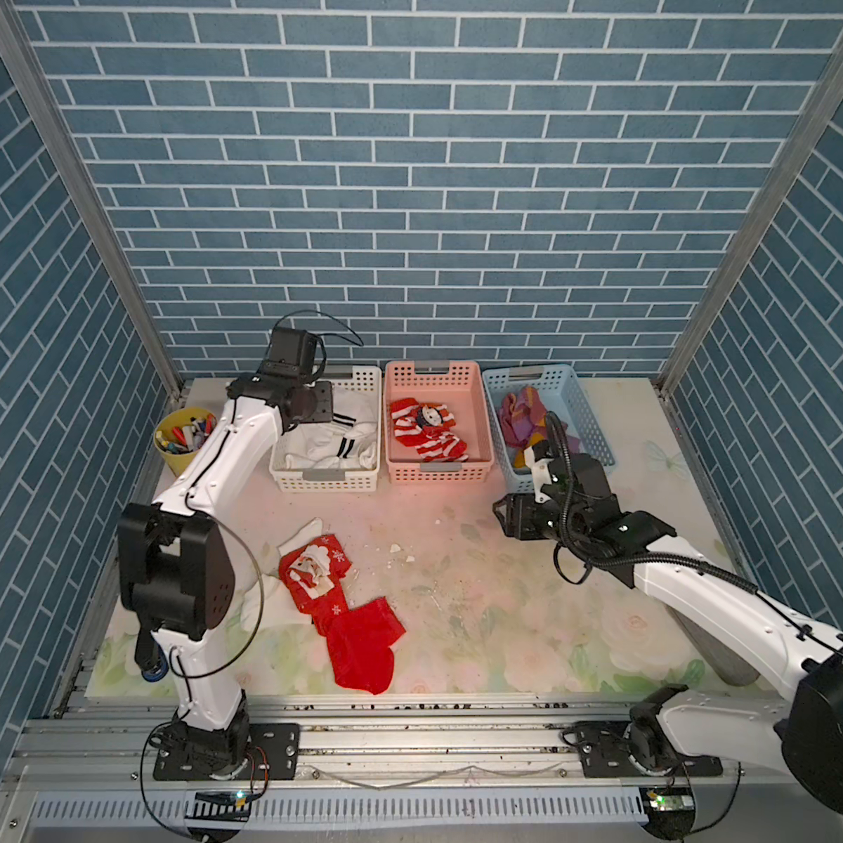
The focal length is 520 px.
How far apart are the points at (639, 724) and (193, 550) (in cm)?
60.3
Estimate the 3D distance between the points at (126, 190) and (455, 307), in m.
0.650
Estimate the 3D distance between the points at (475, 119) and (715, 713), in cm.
87.5
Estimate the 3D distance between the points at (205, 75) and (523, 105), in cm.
48.7
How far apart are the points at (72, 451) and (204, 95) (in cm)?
61.9
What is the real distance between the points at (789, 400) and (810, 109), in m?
0.454
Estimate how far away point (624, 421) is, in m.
1.190
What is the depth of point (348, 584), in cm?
91.8
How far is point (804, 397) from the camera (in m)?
0.850
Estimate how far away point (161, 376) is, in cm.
121.5
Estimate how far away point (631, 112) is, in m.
0.816
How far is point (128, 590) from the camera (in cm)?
50.7
